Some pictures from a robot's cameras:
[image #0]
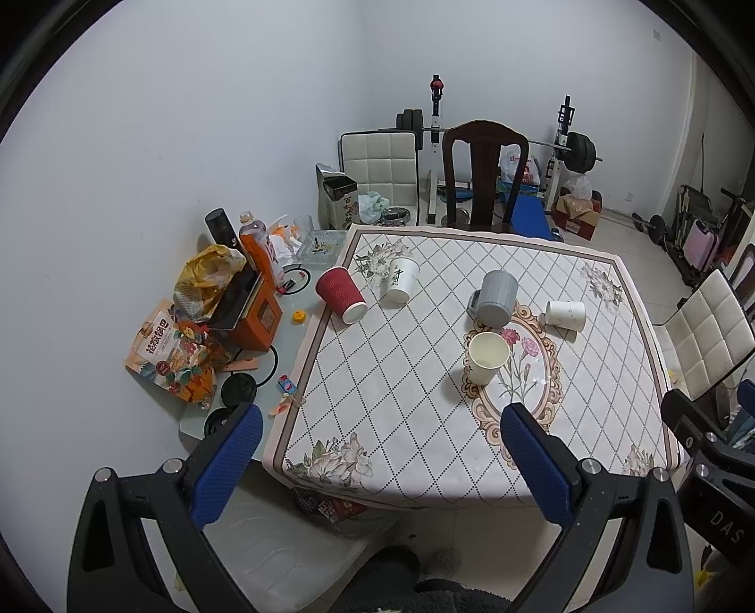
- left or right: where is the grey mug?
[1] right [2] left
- [1] right
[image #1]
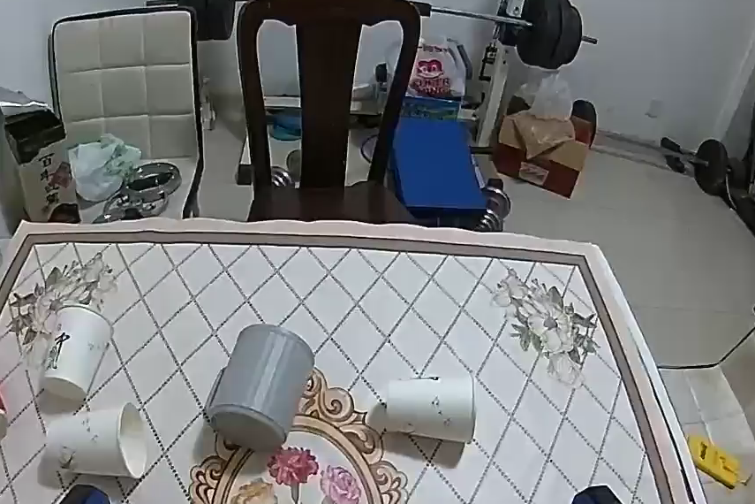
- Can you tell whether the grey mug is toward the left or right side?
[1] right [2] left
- [2] left
